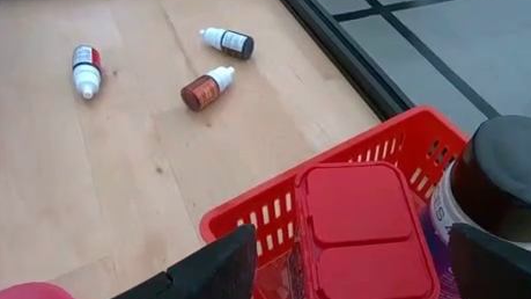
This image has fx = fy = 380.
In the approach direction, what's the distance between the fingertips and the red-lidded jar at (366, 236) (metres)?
~0.027 metres.
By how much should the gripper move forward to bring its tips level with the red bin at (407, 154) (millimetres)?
~132 millimetres.
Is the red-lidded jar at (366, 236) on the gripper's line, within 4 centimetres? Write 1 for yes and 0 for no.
1
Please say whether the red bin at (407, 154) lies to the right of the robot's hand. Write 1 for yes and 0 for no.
1
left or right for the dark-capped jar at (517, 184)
Right.
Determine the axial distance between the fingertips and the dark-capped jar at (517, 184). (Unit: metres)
~0.019 metres.
